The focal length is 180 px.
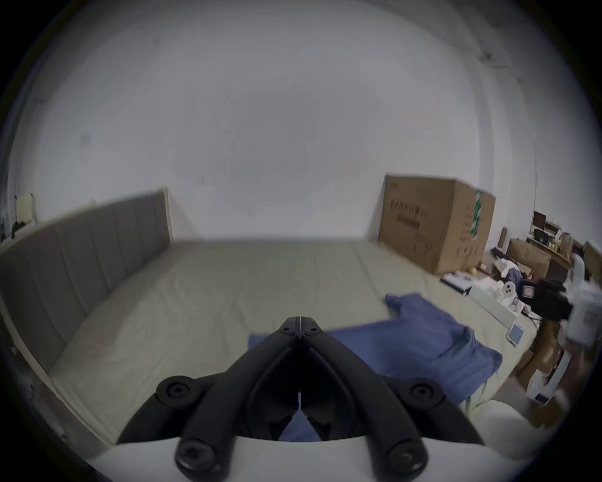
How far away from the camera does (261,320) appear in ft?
1.557

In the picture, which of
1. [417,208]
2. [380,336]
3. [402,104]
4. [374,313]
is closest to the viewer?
[380,336]

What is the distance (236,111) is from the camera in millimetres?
893

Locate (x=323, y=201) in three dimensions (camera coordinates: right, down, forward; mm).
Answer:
(147, -268, 1169)

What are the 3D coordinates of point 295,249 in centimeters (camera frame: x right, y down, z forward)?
(-3.6, 4.3, 105.6)

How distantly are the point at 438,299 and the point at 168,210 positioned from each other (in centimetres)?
158.5

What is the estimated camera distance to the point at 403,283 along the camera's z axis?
680mm

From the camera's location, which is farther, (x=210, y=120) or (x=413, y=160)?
(x=413, y=160)

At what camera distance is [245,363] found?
60 millimetres

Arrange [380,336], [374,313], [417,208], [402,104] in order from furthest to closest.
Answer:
[402,104] → [417,208] → [374,313] → [380,336]

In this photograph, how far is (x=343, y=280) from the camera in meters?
0.708

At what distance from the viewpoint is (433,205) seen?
72.1 cm

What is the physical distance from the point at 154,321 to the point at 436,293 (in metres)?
1.042

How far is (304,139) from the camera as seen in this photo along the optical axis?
3.357 ft

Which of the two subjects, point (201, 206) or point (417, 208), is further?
point (201, 206)

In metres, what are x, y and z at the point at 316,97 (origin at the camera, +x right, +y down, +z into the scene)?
(0.105, -0.970, 0.938)

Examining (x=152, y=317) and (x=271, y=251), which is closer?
(x=152, y=317)

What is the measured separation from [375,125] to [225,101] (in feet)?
3.452

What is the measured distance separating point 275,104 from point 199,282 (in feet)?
3.661

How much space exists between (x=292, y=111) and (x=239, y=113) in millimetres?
342

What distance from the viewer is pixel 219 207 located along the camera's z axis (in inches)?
42.08

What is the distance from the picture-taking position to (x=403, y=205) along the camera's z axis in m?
0.962

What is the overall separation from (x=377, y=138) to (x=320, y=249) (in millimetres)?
917
